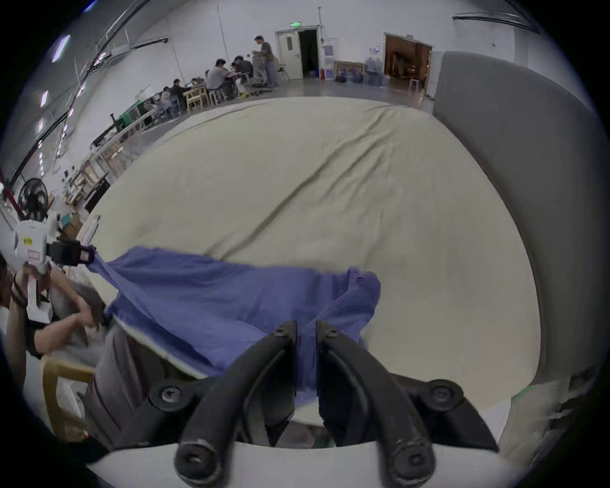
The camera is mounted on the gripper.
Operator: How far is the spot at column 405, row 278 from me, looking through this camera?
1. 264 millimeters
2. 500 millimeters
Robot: 1
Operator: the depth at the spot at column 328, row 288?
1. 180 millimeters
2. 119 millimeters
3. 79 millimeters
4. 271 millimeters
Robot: 1
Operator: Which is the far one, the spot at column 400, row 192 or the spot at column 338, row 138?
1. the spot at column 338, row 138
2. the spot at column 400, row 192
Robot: 1
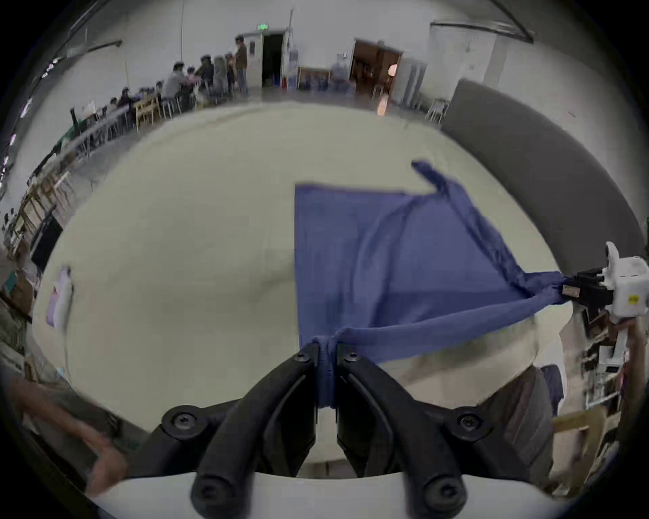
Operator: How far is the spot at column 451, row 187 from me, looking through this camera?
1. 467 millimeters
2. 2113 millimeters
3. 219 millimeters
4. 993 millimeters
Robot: 1
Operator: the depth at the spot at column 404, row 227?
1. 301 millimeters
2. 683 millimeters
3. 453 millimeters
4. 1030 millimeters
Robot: 1
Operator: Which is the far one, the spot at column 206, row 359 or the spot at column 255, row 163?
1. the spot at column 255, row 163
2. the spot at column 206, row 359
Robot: 1
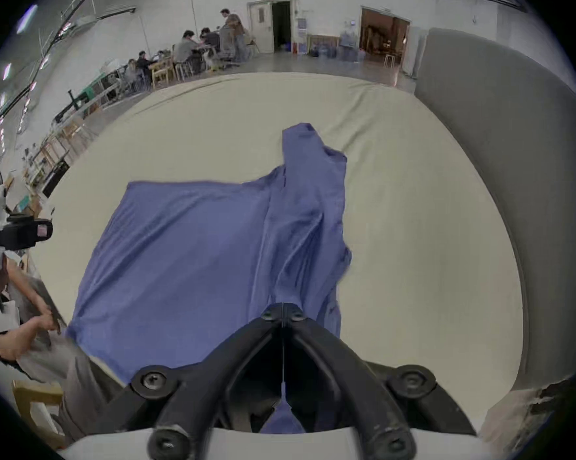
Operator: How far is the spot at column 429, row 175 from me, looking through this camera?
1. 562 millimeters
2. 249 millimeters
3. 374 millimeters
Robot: 3
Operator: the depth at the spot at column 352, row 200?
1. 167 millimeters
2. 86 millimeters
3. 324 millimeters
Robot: 3
